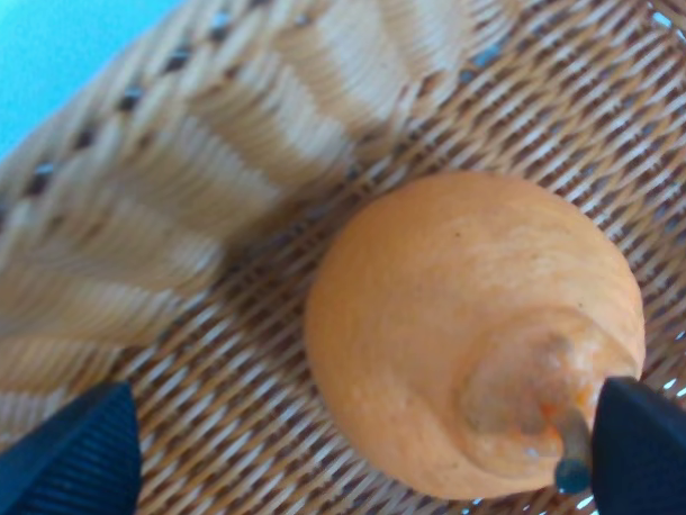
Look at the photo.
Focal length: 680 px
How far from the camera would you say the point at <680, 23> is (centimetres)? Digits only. 20.1
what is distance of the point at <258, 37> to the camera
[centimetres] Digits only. 12.3
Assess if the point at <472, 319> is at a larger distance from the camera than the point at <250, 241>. Nope.
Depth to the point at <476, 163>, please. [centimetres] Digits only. 20.3
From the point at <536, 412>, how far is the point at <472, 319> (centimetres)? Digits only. 2.3
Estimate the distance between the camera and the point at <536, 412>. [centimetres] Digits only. 12.4
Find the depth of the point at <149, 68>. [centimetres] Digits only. 11.5
